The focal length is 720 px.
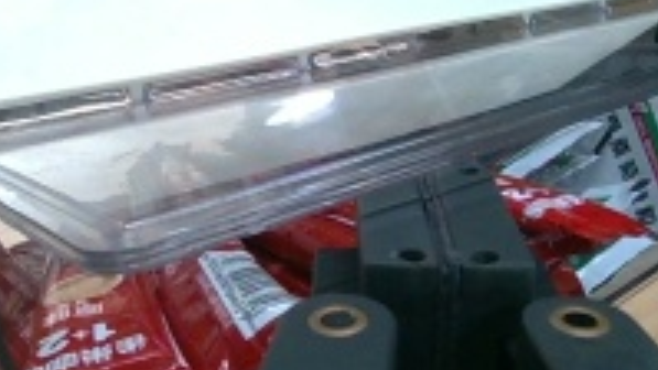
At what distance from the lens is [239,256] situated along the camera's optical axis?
150 mm

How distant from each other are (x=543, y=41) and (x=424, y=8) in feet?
0.138

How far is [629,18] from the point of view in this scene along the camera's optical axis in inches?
10.42

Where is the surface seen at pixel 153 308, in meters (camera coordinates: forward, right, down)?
(0.136, -0.033, 0.023)

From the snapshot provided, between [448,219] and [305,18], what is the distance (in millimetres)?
108

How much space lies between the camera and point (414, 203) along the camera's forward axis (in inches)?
4.12

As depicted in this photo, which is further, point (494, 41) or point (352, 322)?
point (494, 41)

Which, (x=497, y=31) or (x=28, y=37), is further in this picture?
(x=497, y=31)

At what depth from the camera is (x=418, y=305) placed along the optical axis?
0.287ft

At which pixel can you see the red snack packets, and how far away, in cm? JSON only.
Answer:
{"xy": [90, 338], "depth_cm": 12.1}

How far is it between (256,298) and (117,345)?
25 millimetres

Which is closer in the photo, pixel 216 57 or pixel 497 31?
pixel 216 57

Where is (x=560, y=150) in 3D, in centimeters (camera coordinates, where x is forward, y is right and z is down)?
(24.5, 8.0, -1.2)

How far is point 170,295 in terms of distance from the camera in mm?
148

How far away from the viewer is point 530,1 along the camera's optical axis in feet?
0.770

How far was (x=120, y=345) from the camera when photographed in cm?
11.8

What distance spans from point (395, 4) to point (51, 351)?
13.7 cm

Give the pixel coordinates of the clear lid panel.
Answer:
[414, 140]

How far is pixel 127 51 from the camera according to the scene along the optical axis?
0.535 feet
